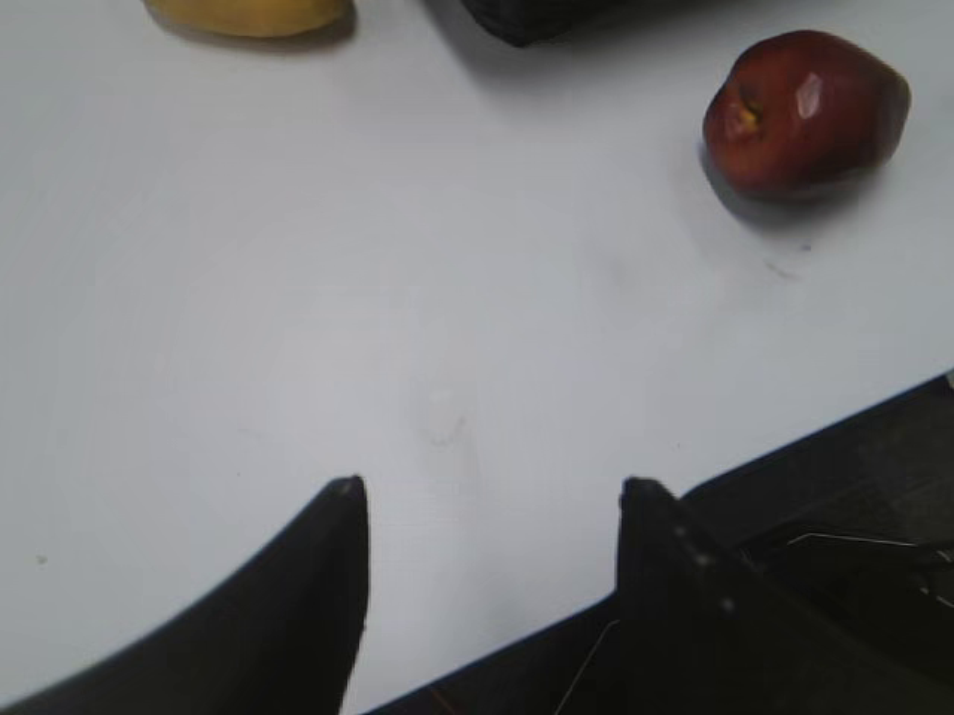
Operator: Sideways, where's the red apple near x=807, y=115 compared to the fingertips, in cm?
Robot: 13.1 centimeters right
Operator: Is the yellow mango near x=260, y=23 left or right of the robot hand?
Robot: Left
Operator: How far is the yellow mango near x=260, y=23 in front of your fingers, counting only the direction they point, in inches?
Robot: 12.1 inches
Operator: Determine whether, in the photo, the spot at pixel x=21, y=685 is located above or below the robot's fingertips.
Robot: Below
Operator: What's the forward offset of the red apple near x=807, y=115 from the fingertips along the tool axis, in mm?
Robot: 214 millimeters
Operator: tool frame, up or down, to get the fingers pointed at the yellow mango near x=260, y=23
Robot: Up
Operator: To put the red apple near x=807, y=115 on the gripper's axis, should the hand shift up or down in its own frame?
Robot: Up
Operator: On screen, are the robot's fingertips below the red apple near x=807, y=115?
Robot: Yes
